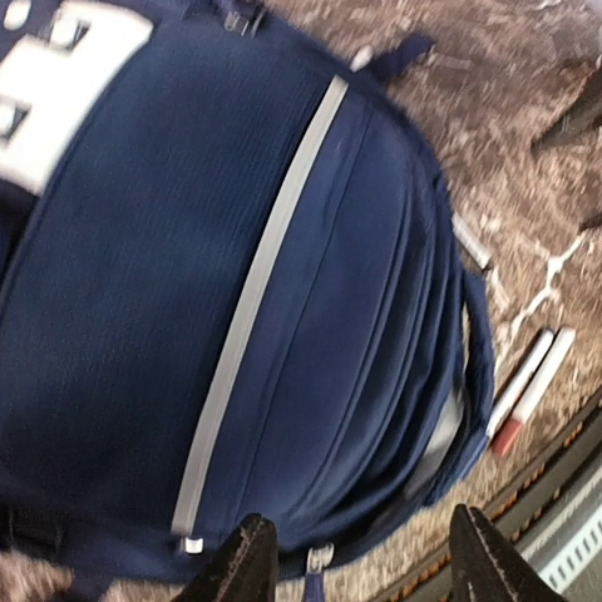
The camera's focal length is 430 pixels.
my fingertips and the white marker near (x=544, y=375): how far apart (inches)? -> ~10.1 inches.
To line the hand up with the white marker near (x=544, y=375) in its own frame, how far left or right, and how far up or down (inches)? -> 5.6 inches right, 3.4 inches down.
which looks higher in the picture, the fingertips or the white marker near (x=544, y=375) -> The white marker near (x=544, y=375).
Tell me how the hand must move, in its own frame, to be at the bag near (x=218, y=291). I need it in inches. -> 2.3 inches left, 0.8 inches up, 3.8 inches forward.
